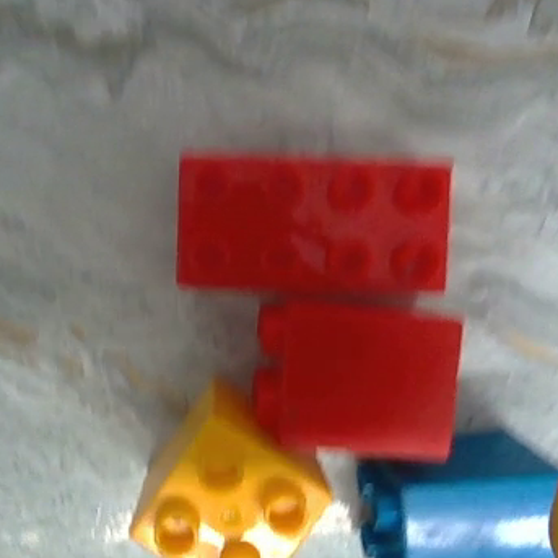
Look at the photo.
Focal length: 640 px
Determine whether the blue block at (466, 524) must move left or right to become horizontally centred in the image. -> left
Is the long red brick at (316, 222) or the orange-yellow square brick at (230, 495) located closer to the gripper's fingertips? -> the orange-yellow square brick
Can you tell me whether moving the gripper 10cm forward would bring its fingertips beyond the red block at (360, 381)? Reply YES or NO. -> YES
